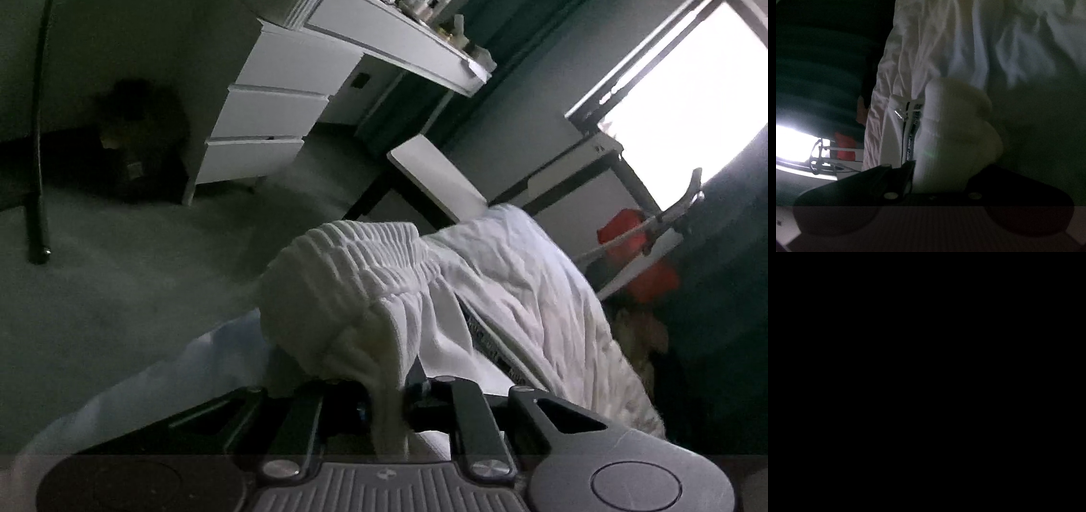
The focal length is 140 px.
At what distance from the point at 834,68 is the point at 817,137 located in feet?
2.524

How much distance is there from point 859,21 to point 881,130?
1.444 meters

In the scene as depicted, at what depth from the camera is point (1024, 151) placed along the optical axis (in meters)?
0.115

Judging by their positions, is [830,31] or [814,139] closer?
[830,31]

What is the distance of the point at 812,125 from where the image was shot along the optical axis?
1151 mm

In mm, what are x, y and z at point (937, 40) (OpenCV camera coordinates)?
(7, -149, 236)

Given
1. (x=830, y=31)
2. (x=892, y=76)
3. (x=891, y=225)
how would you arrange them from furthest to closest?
1. (x=830, y=31)
2. (x=892, y=76)
3. (x=891, y=225)

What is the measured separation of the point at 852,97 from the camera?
1341mm

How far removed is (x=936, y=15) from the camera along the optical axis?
253 millimetres

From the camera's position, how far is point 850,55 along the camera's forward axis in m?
1.199

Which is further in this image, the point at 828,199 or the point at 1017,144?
the point at 1017,144

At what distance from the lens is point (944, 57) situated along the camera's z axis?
0.218 meters

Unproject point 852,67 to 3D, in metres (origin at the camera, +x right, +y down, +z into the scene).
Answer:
(-0.841, -0.565, 1.251)

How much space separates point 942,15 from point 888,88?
26.2 cm

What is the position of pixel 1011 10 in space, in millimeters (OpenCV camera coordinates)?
(99, -142, 122)

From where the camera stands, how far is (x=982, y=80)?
150 millimetres

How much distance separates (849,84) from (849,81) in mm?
36

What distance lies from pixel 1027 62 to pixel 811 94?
169.5 centimetres

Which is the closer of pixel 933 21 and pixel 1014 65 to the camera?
pixel 1014 65

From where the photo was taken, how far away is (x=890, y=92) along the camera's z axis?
39.4cm

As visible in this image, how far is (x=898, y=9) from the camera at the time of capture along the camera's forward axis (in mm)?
423

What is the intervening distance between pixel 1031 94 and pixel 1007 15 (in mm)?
110

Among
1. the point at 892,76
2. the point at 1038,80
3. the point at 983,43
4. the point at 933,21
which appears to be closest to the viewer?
the point at 1038,80
